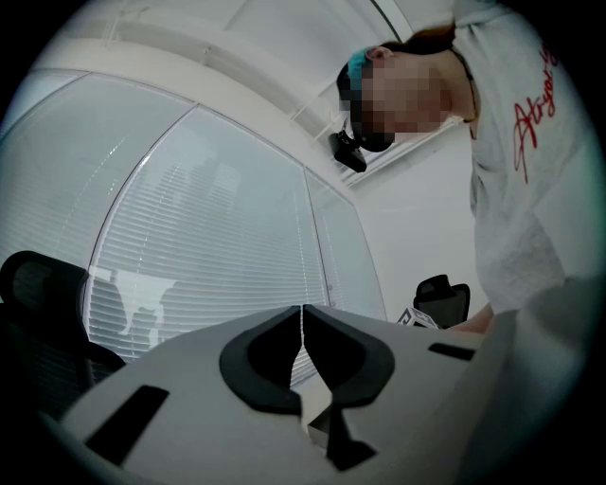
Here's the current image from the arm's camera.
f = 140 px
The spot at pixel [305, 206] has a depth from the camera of 109.3 cm.
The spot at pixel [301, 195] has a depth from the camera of 112.3 cm.
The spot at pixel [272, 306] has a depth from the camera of 59.8 cm.
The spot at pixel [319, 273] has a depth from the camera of 90.9 cm.
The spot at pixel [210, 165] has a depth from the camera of 61.8 cm.
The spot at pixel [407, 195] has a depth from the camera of 173.5 cm.
